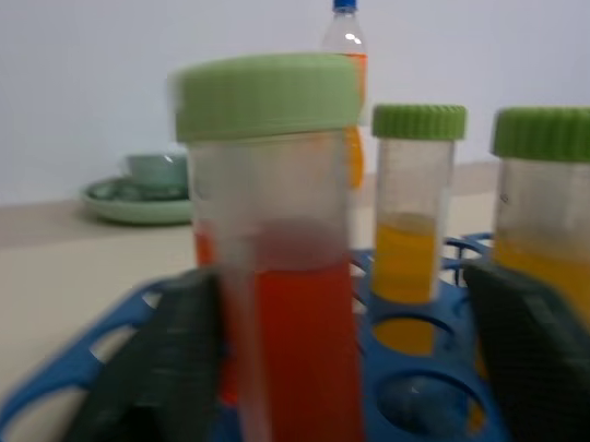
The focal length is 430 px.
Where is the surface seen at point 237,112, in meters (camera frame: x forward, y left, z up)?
(0.076, 0.010, 0.019)

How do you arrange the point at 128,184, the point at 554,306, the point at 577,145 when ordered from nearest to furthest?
the point at 554,306 → the point at 577,145 → the point at 128,184

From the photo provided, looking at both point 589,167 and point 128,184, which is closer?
point 589,167

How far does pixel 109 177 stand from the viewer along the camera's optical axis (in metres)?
0.581

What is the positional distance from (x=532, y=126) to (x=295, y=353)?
77mm

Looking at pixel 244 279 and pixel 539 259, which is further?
pixel 539 259

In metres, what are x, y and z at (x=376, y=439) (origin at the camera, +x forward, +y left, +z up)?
(0.096, -0.019, -0.050)

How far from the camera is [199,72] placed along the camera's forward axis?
77 millimetres

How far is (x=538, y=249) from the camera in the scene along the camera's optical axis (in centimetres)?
11.1

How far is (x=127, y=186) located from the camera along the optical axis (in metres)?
0.498

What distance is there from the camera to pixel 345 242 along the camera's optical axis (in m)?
0.089

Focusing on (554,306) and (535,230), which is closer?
(554,306)

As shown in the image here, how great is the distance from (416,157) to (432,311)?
2.35 inches

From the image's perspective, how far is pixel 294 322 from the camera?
0.085m

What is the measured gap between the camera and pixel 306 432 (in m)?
0.089

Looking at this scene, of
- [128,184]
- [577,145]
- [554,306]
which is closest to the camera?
[554,306]

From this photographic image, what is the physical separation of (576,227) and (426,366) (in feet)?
0.178

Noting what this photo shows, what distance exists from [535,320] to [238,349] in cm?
5.7

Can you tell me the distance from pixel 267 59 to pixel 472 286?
0.068m

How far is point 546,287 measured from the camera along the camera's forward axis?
79 millimetres

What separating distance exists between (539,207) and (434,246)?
0.069m

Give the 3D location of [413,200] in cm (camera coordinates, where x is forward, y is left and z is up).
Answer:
(17.0, -4.7, 0.8)

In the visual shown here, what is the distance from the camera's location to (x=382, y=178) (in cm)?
17.2
